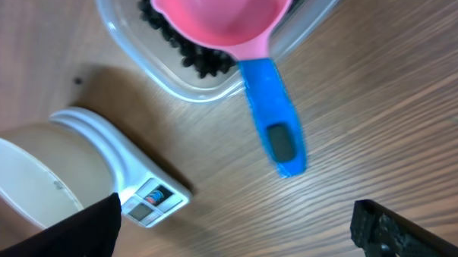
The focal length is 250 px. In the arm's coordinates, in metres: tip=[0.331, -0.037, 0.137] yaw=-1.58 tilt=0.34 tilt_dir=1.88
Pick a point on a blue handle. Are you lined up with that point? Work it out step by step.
Blue handle: pixel (275, 116)
Spot straight below the gripper: (271, 134)
Error right in the image ≈ 0.001 m
Error up in the image ≈ 0.010 m
Image right, in the arm's axes = (cos(yaw), sin(yaw)) = (cos(-1.58), sin(-1.58)) = (-0.009, -1.000)
Image up, in the arm's axes = (-sin(yaw), cos(yaw)) = (1.000, -0.009)
Move = error right · image right + error up · image up = 0.001 · (-0.009, -1.000) + 0.010 · (1.000, -0.009) = (0.010, -0.001) m
Target = tip + move = (0.331, -0.037) + (0.010, -0.001) = (0.341, -0.038) m
Length of the move = √(0.010² + (-0.001)²) = 0.010 m
Lined up (within 0.02 m)? 0.010 < 0.02, so yes
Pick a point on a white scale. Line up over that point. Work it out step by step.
White scale: pixel (153, 195)
Spot straight below the gripper: (271, 134)
Error right in the image ≈ -0.177 m
Error up in the image ≈ -0.199 m
Image right, in the arm's axes = (cos(yaw), sin(yaw)) = (cos(-1.58), sin(-1.58)) = (-0.009, -1.000)
Image up, in the arm's axes = (-sin(yaw), cos(yaw)) = (1.000, -0.009)
Move = error right · image right + error up · image up = -0.177 · (-0.009, -1.000) + (-0.199) · (1.000, -0.009) = (-0.197, 0.179) m
Target = tip + move = (0.331, -0.037) + (-0.197, 0.179) = (0.134, 0.142) m
Length of the move = √((-0.197)² + 0.179²) = 0.266 m
Already lined up (within 0.02 m)? 0.266 ≥ 0.02, so no
